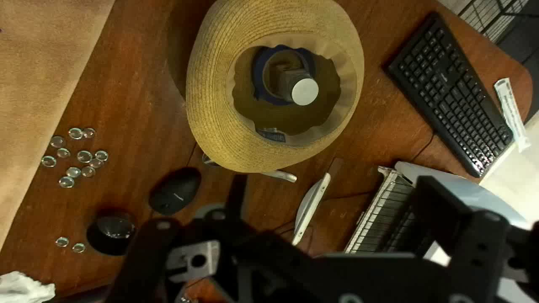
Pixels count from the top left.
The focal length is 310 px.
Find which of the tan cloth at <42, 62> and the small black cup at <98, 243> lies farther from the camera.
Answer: Probably the small black cup.
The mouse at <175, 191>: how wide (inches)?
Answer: I'd estimate 3 inches.
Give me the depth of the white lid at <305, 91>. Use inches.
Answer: The white lid at <305, 91> sits about 18 inches away.
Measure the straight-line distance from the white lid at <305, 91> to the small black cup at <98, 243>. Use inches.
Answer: Around 18 inches.
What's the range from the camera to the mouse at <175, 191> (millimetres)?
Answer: Roughly 553 millimetres.
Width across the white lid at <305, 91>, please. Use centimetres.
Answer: About 4 centimetres, judging by the image.
